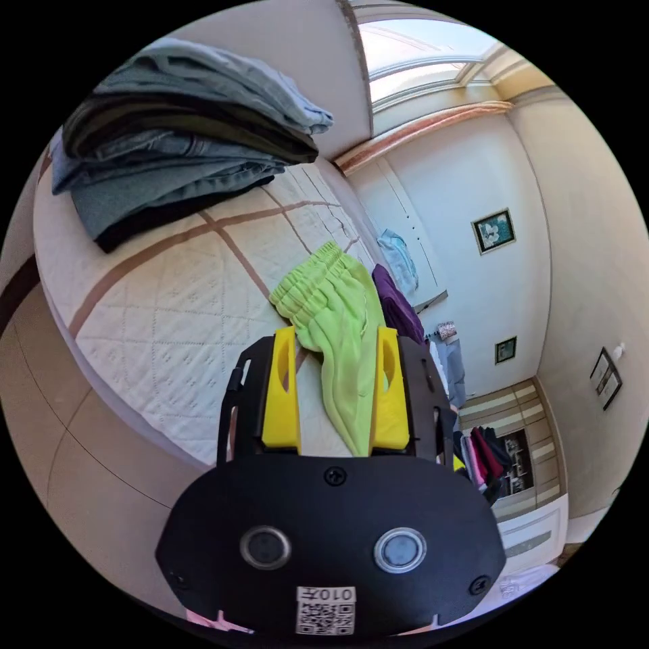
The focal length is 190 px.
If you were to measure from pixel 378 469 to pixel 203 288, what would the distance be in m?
0.198

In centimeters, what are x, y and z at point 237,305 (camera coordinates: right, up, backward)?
(-9.7, 2.8, -19.1)

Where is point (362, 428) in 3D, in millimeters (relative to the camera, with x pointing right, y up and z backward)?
(63, -175, -311)

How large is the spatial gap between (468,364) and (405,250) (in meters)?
2.712

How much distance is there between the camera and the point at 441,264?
2.245 m

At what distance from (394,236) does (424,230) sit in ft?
1.497

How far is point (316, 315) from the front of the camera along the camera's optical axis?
0.240 meters

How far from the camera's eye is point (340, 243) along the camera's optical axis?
0.600m

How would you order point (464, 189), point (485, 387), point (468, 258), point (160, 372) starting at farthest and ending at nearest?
point (485, 387) → point (468, 258) → point (464, 189) → point (160, 372)

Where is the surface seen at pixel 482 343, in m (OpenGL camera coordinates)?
(2.845, -0.235, -2.774)

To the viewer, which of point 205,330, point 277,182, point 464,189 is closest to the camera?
point 205,330

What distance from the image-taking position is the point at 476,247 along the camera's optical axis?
1.958 metres

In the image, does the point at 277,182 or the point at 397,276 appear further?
the point at 397,276

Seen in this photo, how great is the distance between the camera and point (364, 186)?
1830 mm

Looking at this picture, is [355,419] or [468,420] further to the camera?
[468,420]

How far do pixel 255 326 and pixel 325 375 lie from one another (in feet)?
0.330

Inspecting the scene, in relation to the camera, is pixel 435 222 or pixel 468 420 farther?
pixel 468 420

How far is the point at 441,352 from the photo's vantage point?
263.0 centimetres

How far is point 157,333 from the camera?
122mm

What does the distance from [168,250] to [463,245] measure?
2933 mm

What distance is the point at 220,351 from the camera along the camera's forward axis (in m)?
0.165

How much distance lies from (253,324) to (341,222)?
702 millimetres

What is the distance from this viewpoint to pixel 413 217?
1.961m
